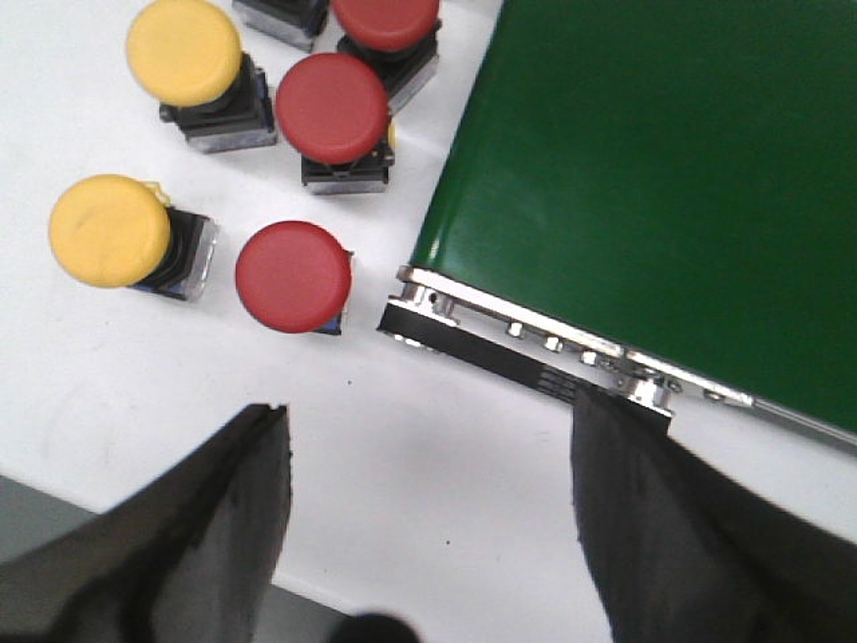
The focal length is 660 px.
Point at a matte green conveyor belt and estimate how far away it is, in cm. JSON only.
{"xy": [647, 186], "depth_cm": 23.4}
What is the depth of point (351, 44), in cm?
26.3
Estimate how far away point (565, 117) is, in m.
0.234
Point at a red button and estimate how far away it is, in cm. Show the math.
Pixel: (292, 268)
Opposite edges: (236, 277), (350, 277)
Span in pixels = 350 − 236 = 114 px
Real span ≈ 3.7 cm
Depth = focal length × real span ÷ span in pixels = 660 × 3.7 ÷ 114 = 21.4 cm
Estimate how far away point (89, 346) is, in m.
0.287
